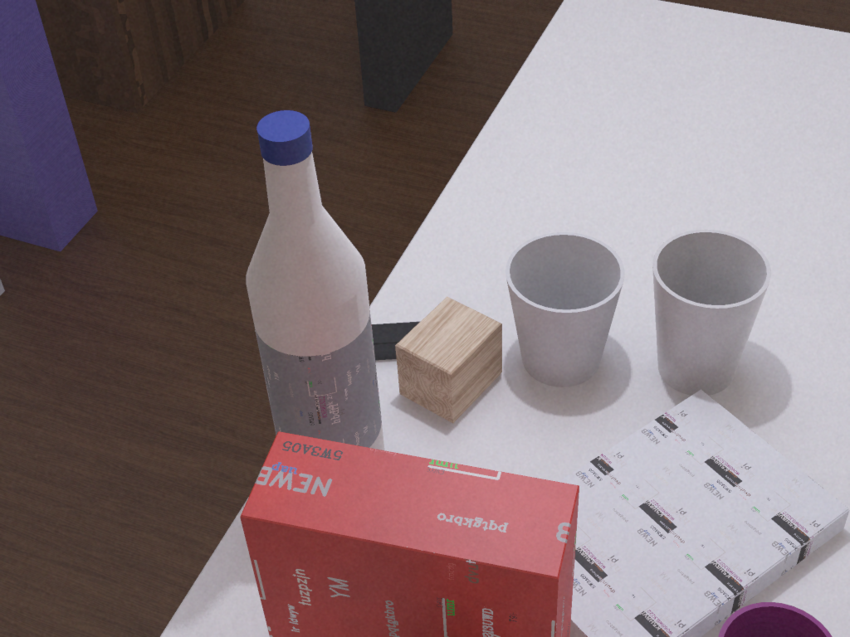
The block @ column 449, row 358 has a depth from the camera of 0.927 m.
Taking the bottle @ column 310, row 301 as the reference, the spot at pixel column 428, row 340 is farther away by 0.164 m.
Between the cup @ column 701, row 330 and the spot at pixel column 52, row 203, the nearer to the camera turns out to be the cup @ column 701, row 330.
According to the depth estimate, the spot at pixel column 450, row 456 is 0.934 m from the camera.
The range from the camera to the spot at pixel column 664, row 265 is 0.939 m.
